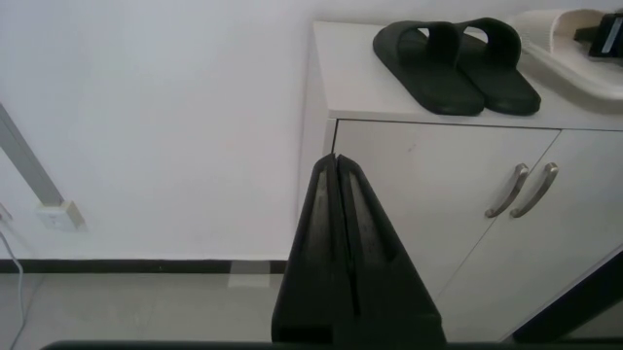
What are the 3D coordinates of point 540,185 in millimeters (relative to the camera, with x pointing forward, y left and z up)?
(377, -283, -9)

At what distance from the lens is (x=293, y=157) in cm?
66.2

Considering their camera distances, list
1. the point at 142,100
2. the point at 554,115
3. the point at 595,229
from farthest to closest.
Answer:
the point at 142,100, the point at 595,229, the point at 554,115

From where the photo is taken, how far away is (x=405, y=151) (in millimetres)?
320

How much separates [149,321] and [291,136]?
2.066 feet

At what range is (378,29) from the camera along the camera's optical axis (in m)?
0.48

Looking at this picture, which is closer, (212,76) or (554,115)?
(554,115)

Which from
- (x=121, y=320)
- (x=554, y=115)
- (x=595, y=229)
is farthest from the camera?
(x=121, y=320)

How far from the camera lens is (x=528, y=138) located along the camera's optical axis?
326 mm

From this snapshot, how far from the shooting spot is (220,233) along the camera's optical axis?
0.81 meters

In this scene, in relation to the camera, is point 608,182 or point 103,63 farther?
point 103,63

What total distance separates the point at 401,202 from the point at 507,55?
220 millimetres

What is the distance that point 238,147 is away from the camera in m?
0.64

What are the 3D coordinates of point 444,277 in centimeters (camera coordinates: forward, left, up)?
(52.0, -22.7, -16.5)

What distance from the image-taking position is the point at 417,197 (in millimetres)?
372

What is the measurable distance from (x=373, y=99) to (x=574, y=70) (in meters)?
0.25

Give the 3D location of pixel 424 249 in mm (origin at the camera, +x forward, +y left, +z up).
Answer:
(455, -169, -103)

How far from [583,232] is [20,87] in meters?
0.93

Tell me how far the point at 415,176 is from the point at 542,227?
0.24 metres

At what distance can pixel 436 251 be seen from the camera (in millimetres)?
460

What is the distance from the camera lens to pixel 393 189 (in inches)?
14.06

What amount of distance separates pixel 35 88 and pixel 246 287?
26.08 inches
